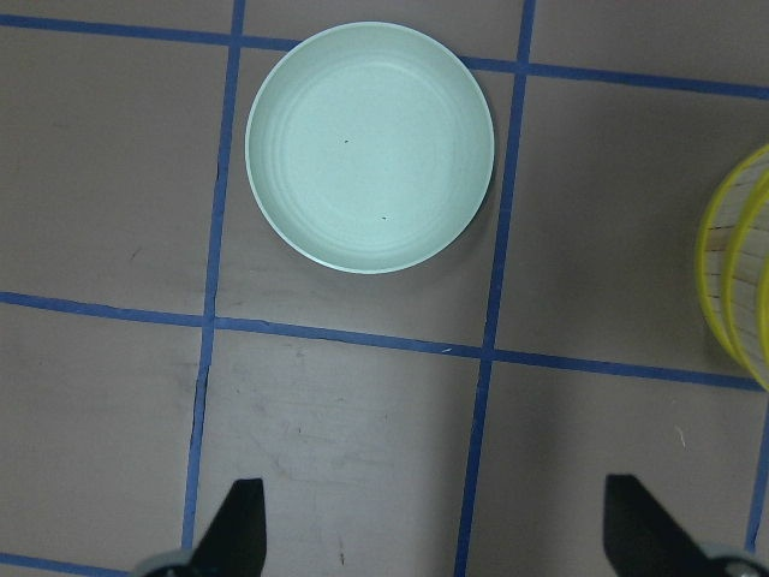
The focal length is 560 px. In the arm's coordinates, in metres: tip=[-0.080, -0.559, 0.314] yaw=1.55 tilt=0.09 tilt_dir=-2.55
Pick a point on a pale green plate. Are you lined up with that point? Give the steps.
Pale green plate: at (369, 132)
Spot straight below the gripper: (422, 345)
Gap right in the image ≈ -0.042 m
Gap up in the image ≈ 0.180 m
Image right, in the arm's axes = (cos(yaw), sin(yaw)) = (cos(1.55), sin(1.55)) = (0.021, 1.000)
Image up, in the arm's axes = (-sin(yaw), cos(yaw)) = (-1.000, 0.021)
Move = gap right · image right + gap up · image up = -0.042 · (0.021, 1.000) + 0.180 · (-1.000, 0.021) = (-0.181, -0.038) m
Target = tip + move = (-0.080, -0.559) + (-0.181, -0.038) = (-0.261, -0.597) m
Distance to move = √((-0.181)² + (-0.038)²) = 0.185 m
Lined up (within 0.02 m)? 0.185 ≥ 0.02, so no
